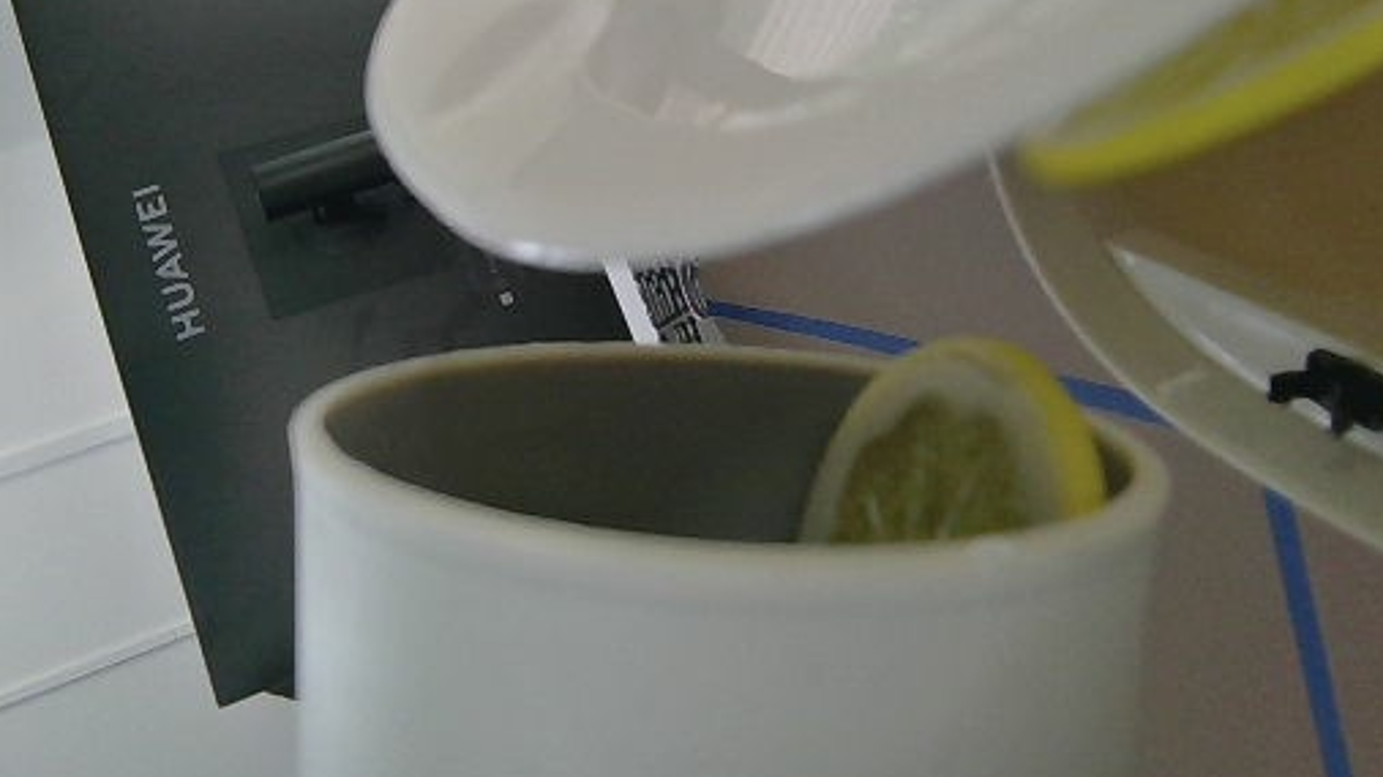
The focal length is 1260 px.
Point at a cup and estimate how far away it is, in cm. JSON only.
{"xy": [601, 707], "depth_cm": 8.3}
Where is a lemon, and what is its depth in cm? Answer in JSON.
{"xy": [964, 437], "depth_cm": 13.6}
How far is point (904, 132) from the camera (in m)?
0.138
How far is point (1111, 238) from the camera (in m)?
0.201
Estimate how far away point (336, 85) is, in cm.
86.5
